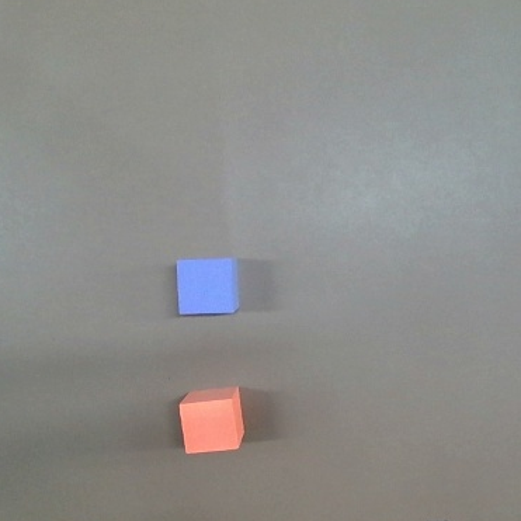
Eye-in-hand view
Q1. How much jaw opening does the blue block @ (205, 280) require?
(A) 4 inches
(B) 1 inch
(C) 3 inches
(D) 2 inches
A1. C

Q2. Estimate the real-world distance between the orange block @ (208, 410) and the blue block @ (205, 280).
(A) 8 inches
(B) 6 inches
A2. B

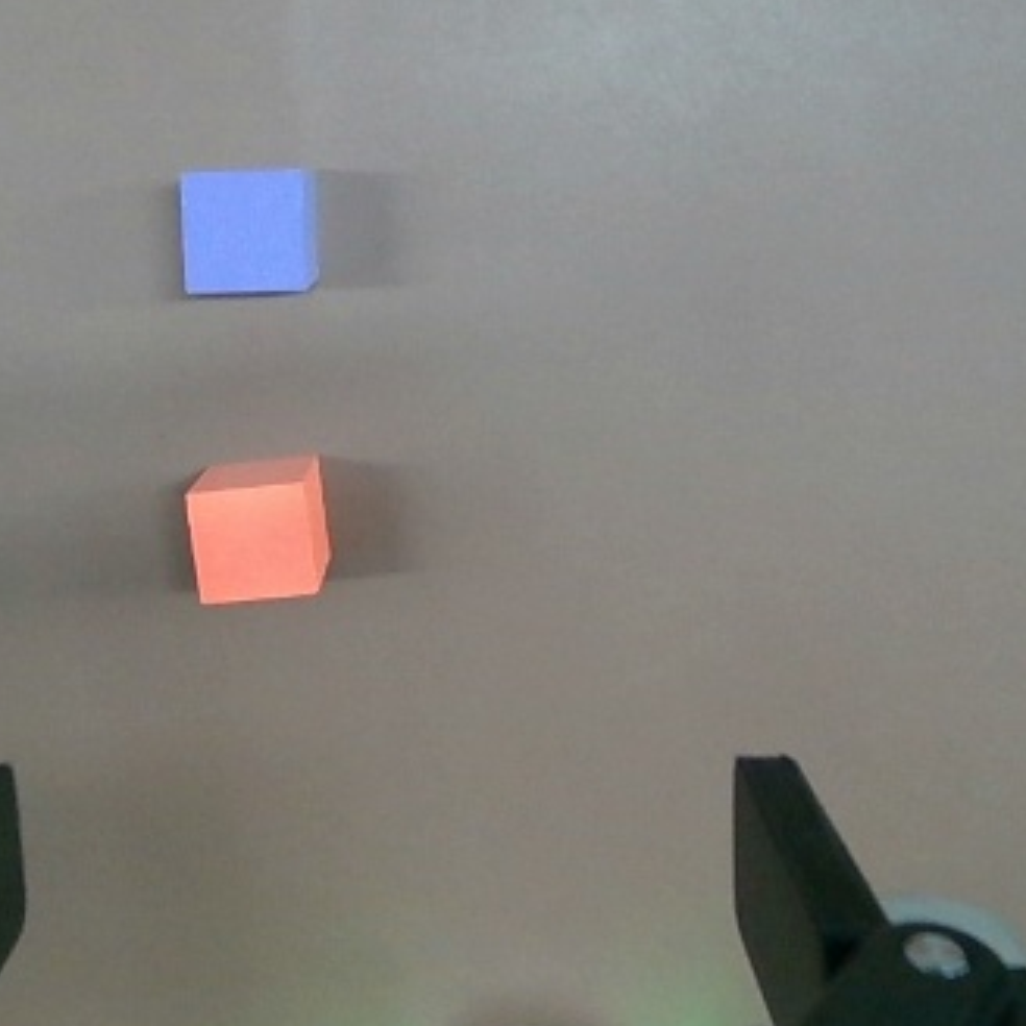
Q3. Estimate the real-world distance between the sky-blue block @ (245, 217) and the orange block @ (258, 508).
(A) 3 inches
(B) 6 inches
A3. B

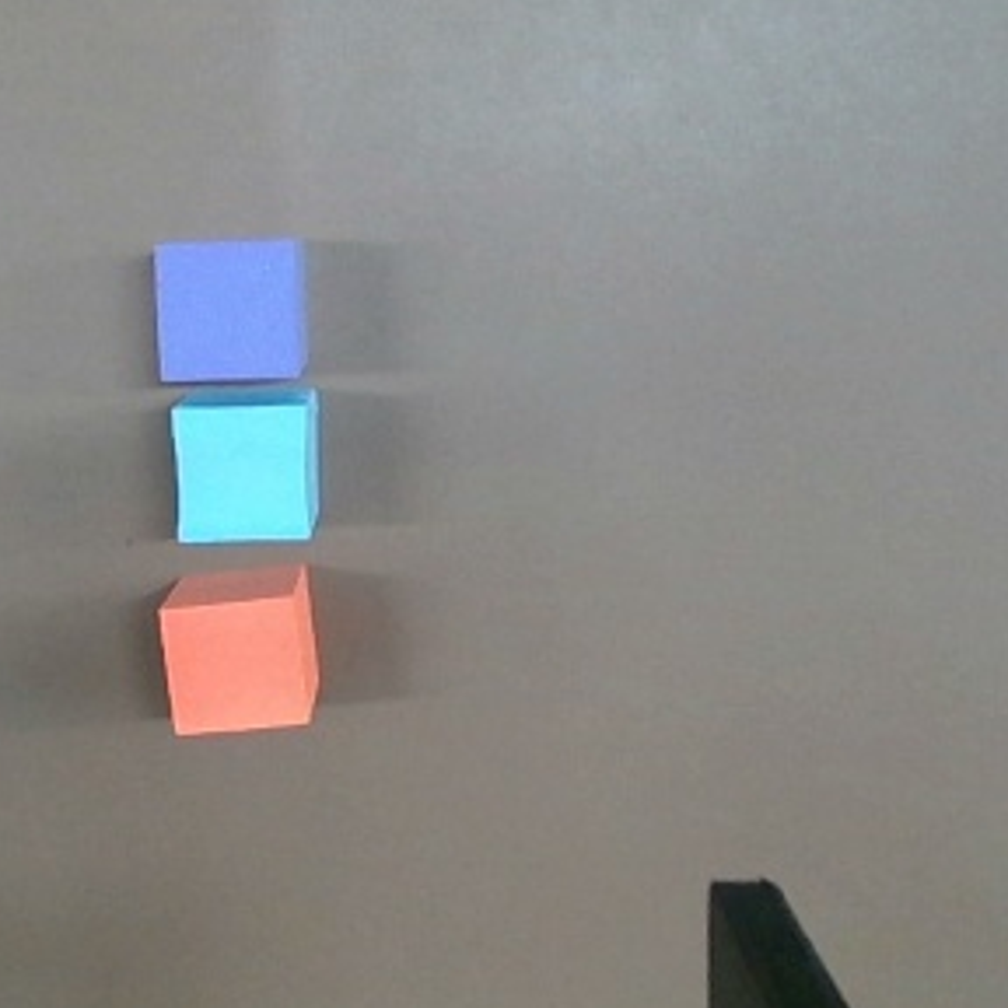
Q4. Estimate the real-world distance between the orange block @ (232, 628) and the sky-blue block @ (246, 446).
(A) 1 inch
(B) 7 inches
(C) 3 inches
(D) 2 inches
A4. C

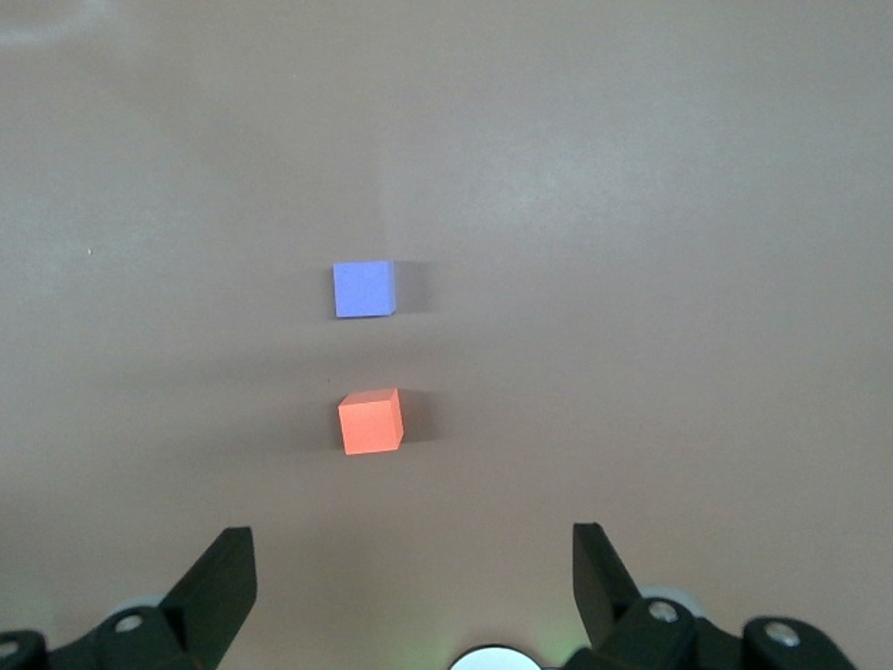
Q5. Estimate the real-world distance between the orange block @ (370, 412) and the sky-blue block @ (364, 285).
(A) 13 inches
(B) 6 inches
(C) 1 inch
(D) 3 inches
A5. B

